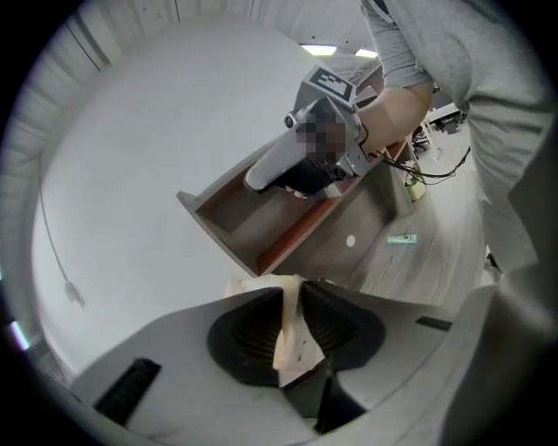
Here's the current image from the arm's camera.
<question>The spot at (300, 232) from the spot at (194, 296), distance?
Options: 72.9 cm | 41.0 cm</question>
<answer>41.0 cm</answer>
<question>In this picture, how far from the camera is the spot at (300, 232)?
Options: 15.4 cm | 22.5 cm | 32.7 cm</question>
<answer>32.7 cm</answer>
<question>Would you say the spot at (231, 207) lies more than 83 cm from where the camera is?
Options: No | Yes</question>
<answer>No</answer>
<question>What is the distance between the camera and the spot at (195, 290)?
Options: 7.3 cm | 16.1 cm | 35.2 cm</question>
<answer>35.2 cm</answer>
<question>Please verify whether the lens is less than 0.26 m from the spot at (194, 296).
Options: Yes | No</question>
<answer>No</answer>
